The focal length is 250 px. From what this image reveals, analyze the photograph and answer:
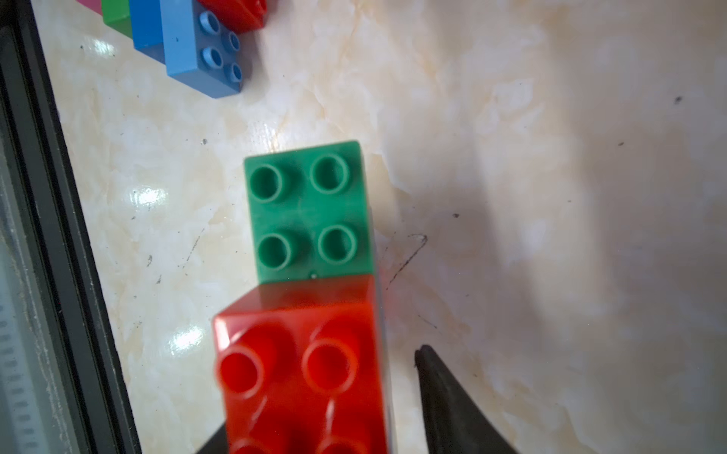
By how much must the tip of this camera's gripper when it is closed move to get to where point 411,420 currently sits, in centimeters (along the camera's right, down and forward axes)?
(3.1, 5.5, 4.9)

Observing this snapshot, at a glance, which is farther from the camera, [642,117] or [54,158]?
[54,158]

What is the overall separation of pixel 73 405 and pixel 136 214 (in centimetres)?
14.6

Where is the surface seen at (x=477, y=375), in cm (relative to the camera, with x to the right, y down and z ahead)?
(6.5, 7.7, 13.5)

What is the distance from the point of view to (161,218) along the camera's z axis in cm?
17.2

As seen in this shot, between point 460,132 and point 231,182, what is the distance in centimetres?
13.5

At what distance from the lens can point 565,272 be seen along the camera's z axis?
0.407 feet

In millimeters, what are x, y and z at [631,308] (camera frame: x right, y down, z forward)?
(130, 39, 119)

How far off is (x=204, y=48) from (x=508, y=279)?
188 millimetres

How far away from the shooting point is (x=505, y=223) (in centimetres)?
12.8

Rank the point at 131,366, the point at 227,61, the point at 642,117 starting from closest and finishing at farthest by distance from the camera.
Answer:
1. the point at 642,117
2. the point at 227,61
3. the point at 131,366

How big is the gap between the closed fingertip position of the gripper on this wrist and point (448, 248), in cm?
7.3

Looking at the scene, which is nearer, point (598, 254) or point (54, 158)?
point (598, 254)

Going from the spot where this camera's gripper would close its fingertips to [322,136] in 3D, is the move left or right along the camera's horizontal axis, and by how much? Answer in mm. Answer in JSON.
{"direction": "left", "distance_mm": 19}

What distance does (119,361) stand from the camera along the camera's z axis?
0.190 metres

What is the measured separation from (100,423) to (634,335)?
1.113ft

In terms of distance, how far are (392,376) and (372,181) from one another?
0.104 m

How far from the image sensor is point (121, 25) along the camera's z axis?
0.450 feet

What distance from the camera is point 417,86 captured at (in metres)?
0.133

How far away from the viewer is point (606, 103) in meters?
0.117

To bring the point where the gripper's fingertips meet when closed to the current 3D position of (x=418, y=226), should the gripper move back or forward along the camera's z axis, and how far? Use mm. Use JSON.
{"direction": "forward", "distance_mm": 42}

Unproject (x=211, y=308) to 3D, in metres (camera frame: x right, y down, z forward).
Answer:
(-0.095, 0.054, 0.167)

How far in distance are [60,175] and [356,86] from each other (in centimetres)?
22.8

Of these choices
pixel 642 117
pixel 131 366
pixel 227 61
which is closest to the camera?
pixel 642 117

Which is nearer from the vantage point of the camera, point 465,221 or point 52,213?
point 465,221

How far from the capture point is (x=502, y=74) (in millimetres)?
124

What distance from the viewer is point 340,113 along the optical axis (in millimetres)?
142
